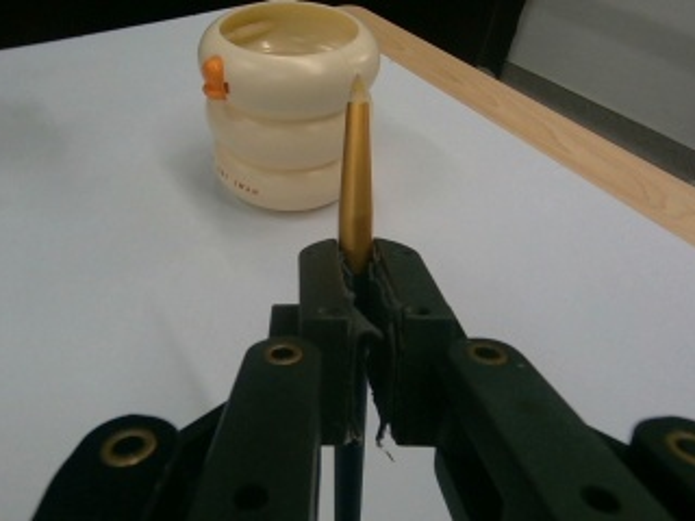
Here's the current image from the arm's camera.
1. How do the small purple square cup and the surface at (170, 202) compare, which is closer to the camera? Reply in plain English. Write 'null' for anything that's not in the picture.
null
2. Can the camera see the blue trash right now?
no
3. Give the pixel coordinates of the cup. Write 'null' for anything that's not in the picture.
(287, 103)
